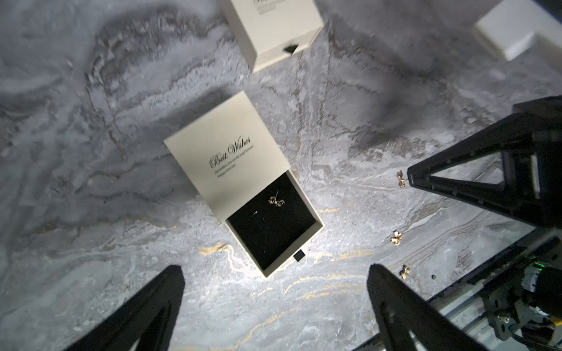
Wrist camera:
Query: To grab the cream drawer-style jewelry box at (225, 150), do I steer left or right?
Result: left
Query: wrist cam says up or down from the gripper axis for the cream drawer-style jewelry box at (225, 150)?
Result: up
Query: 20 centimeters forward along the gripper axis — would that still leave it short of the earring at (274, 201)? Answer yes or no.
Result: No.
